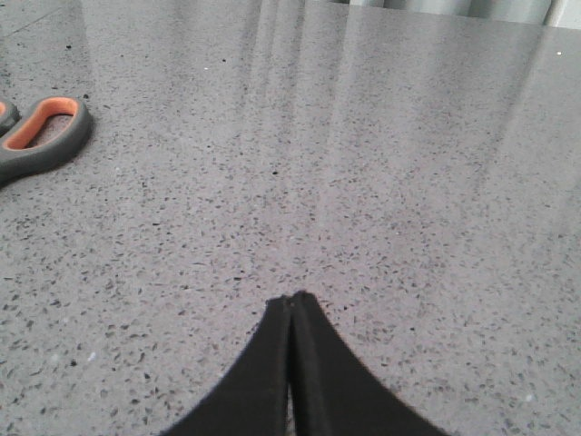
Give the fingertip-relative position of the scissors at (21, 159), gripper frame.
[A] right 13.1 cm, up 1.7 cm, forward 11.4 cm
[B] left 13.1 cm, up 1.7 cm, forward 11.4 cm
[B] left 13.1 cm, up 1.7 cm, forward 11.4 cm
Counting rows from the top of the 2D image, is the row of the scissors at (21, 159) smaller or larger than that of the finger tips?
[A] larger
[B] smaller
[B] smaller
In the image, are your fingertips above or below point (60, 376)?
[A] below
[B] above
[B] above
